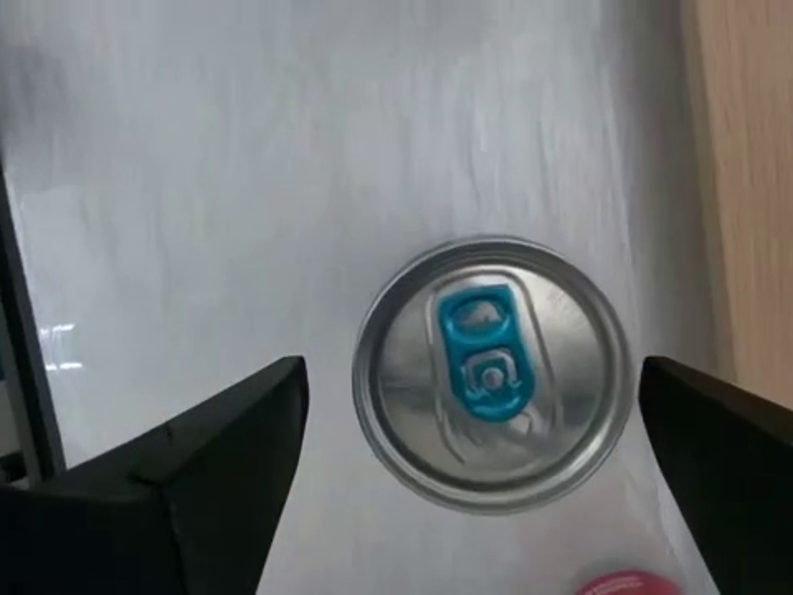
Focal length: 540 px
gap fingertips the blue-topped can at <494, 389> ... 11 mm
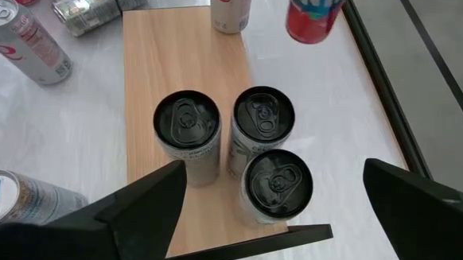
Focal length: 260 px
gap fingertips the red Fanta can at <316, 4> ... 250 mm
